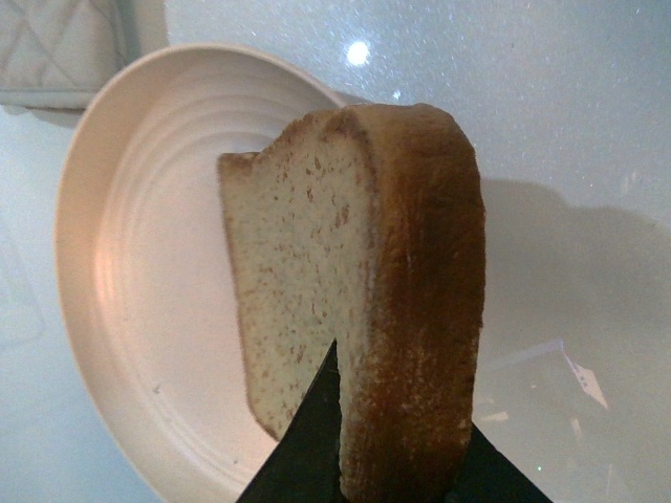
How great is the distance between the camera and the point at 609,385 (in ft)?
0.458

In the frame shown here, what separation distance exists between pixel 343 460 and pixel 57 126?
0.304 meters

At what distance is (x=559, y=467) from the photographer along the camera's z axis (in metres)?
0.151

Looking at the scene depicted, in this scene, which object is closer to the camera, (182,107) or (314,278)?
(314,278)

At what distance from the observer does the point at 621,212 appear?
0.131m

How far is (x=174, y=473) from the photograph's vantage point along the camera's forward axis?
22.7cm

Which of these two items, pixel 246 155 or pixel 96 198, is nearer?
pixel 246 155

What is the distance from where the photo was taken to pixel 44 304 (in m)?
0.314

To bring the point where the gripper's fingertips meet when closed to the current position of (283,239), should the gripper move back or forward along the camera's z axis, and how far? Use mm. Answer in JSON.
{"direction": "forward", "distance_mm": 34}

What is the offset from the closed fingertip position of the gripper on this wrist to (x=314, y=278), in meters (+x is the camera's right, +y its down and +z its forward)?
(-0.014, -0.017, 0.013)

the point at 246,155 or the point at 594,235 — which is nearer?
the point at 594,235

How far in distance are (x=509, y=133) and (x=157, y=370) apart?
0.210 metres

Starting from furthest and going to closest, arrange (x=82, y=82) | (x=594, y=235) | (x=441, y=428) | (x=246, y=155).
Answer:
(x=82, y=82) > (x=246, y=155) > (x=594, y=235) > (x=441, y=428)

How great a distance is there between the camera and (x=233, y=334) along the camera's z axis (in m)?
0.205

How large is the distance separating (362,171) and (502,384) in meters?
0.123

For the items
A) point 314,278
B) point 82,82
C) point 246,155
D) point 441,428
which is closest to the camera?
point 441,428

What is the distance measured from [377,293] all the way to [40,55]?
240 millimetres

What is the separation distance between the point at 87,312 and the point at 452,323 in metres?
0.240

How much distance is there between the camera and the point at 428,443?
6.0 cm

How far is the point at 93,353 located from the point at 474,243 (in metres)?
0.246

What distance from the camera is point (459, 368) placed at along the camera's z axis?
0.200 ft

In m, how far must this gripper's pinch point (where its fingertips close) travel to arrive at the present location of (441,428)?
0.040

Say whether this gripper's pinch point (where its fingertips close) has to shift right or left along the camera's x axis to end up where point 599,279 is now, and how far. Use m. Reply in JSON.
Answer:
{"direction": "right", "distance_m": 0.079}

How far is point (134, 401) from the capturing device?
0.777ft

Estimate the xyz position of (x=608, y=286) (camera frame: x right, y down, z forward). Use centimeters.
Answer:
(8.9, 1.0, 13.6)

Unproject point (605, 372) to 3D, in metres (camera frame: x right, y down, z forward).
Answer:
(0.091, 0.039, 0.140)

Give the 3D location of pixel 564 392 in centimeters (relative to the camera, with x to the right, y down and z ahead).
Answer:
(8.1, 4.8, 14.7)
